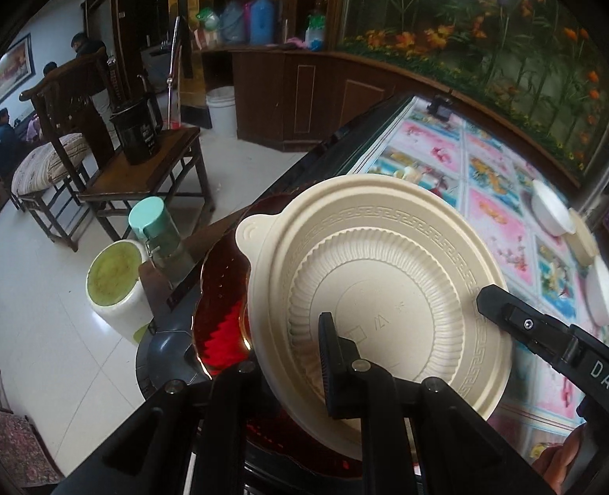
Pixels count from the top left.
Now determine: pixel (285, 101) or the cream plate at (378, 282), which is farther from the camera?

pixel (285, 101)

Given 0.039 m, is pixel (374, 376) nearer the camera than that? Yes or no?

no

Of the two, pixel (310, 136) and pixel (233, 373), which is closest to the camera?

pixel (233, 373)

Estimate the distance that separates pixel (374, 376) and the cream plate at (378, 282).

0.082 m

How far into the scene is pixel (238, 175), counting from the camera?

1.401 m

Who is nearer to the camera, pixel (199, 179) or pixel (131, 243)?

pixel (131, 243)

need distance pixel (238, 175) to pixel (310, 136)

0.561 m

